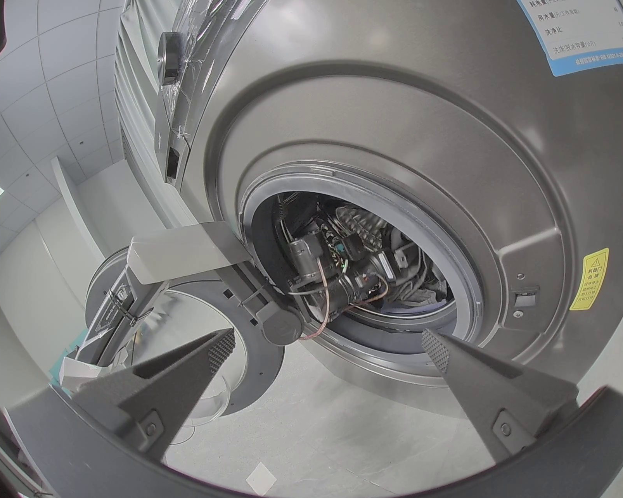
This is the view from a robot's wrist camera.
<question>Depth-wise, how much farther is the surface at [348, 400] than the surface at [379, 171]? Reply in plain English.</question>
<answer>The surface at [348, 400] is more remote from the camera than the surface at [379, 171] by 433 mm.</answer>
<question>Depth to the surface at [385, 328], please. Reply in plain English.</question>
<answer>The depth of the surface at [385, 328] is 342 mm.</answer>
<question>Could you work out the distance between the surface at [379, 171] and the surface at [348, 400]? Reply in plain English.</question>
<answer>In the real scene, the surface at [379, 171] and the surface at [348, 400] are separated by 689 mm, point to point.</answer>
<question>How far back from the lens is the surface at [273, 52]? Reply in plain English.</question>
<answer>The depth at the surface at [273, 52] is 91 mm.</answer>
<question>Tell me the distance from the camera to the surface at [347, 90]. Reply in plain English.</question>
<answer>The z-distance from the camera to the surface at [347, 90] is 91 mm.</answer>
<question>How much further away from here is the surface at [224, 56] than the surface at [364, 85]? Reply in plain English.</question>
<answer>The offset in depth of the surface at [224, 56] relative to the surface at [364, 85] is 23 mm.</answer>
